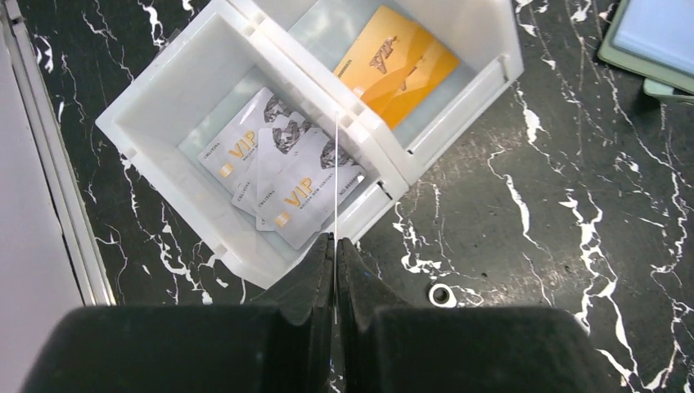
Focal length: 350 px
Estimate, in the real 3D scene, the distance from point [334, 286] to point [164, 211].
26.0 cm.
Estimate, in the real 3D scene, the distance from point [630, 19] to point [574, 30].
3.7 cm.
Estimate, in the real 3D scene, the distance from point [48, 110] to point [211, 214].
21.3 cm.
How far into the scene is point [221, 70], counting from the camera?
27.5 cm.
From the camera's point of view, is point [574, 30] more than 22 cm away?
Yes.
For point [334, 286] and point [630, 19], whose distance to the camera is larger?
Point [630, 19].
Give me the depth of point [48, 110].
32.1 cm.
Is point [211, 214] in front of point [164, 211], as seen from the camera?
Yes.
